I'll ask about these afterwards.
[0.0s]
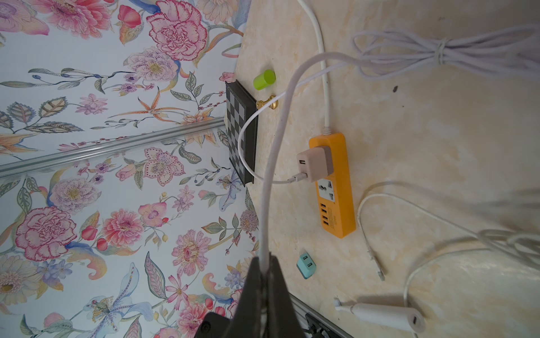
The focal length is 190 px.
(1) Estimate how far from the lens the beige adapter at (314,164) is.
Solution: 10.5 inches.
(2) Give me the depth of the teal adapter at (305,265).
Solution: 18.4 inches.
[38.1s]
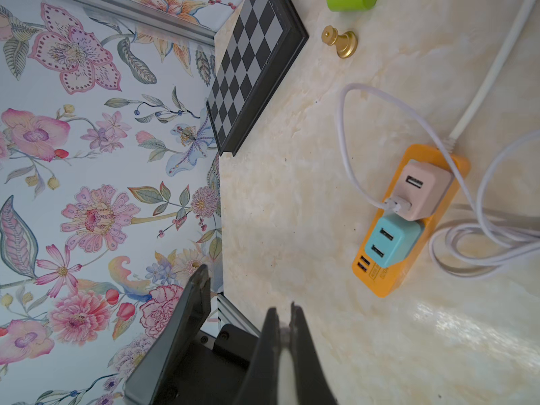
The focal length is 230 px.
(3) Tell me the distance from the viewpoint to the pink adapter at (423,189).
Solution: 6.5 inches.
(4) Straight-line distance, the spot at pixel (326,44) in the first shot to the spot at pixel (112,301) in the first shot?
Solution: 35.7 inches.
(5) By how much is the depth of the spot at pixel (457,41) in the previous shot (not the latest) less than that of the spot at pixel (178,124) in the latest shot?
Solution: 19.6 inches.
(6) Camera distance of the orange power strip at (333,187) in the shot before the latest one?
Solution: 11.6 inches.
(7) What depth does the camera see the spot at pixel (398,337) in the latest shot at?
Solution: 10.6 inches.
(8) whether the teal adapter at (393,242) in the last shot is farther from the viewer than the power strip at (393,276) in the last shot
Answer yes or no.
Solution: No.
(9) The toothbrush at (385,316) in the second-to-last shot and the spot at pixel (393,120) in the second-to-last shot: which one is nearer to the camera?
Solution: The spot at pixel (393,120) in the second-to-last shot.
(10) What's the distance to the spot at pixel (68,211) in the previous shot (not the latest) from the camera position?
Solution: 25.7 inches.
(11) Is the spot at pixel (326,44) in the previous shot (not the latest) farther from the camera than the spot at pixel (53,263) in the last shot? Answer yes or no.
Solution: No.
